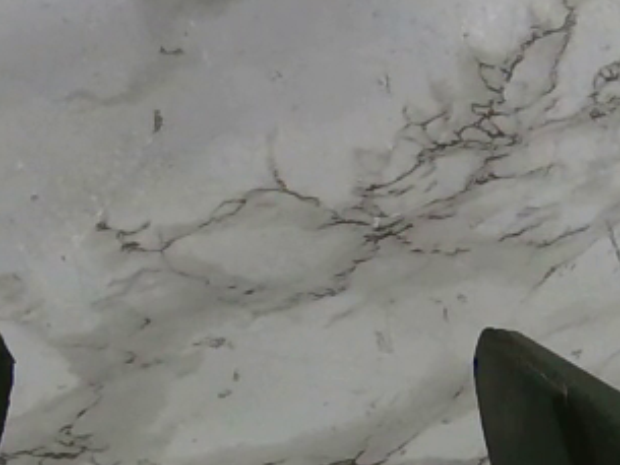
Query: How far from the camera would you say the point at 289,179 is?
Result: I'd estimate 23.4 centimeters.
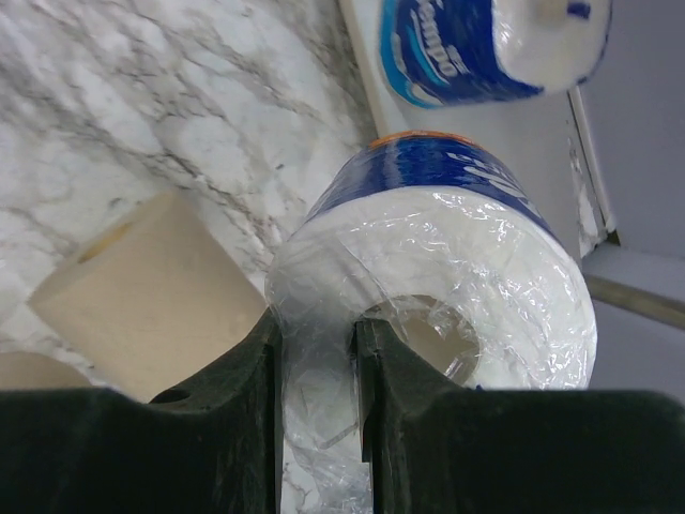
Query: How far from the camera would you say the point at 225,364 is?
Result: I'd estimate 9.0 centimeters.
